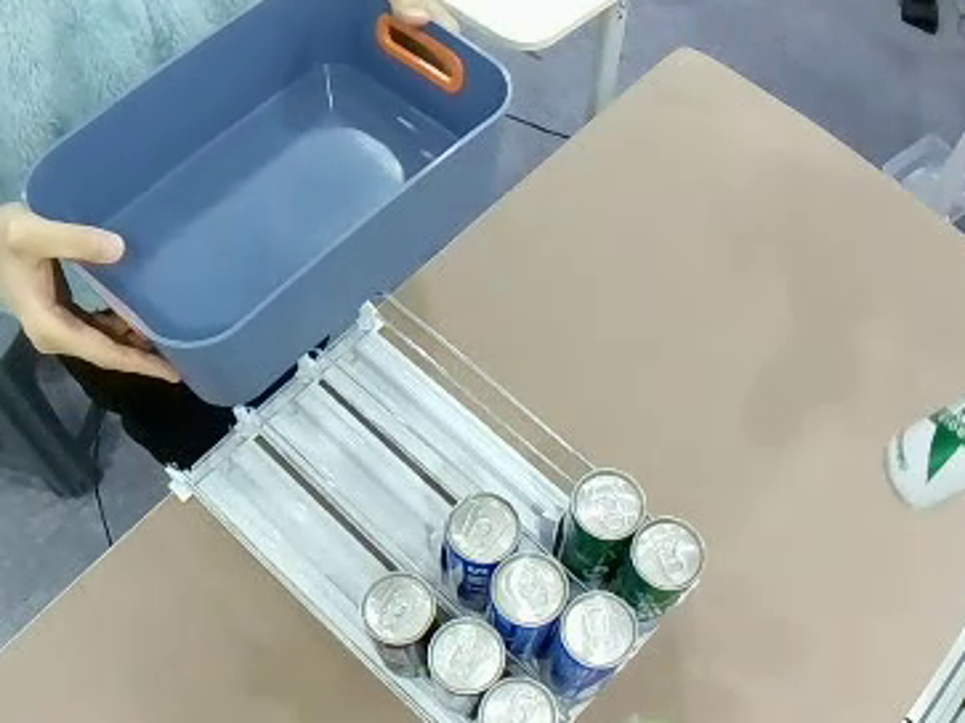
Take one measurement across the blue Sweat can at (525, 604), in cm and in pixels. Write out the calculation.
Actual span ~ 4.7 cm
Edges: (491, 590), (557, 617)
Span in pixels = sqrt((557 - 491)**2 + (617 - 590)**2) = 71 px
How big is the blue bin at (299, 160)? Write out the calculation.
Actual span ~ 30.1 cm
Edges: (113, 303), (456, 38)
Span in pixels = sqrt((456 - 113)**2 + (303 - 38)**2) = 433 px
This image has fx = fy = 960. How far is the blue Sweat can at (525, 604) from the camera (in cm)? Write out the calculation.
Distance = focal length * actual span / span in pixels = 960 * 4.7 / 71 = 63.5 cm
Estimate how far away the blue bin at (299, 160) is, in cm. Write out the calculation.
Distance = focal length * actual span / span in pixels = 960 * 30.1 / 433 = 66.7 cm
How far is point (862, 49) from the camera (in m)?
2.199
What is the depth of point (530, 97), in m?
2.166
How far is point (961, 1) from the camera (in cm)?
227.6
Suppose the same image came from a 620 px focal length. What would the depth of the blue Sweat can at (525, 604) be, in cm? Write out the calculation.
Distance = focal length * actual span / span in pixels = 620 * 4.7 / 71 = 41.0 cm
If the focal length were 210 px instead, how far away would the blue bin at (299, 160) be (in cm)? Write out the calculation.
Distance = focal length * actual span / span in pixels = 210 * 30.1 / 433 = 14.6 cm
